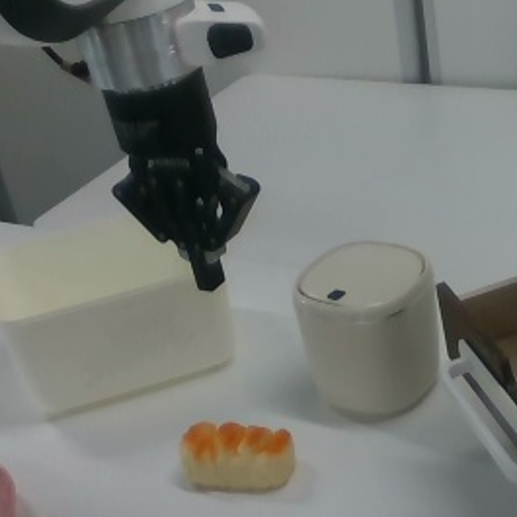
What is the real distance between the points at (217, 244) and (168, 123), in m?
0.107
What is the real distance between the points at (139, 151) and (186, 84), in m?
0.059
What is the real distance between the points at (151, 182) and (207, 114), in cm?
7.1
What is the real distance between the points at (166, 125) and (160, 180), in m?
0.061
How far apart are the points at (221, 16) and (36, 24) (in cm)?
15.0
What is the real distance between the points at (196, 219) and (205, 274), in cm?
5.3
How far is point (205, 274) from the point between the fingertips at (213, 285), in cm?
2.2
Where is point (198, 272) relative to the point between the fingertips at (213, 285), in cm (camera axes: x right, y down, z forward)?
-1.0, -1.0, -1.7
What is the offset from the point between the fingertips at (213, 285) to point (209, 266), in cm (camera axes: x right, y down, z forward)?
0.0, -1.4, -2.1
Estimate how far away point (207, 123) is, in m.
0.874
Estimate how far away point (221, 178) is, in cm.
88.7
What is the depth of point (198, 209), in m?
0.908
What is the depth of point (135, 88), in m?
0.844
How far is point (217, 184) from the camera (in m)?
0.903
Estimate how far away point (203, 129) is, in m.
0.871
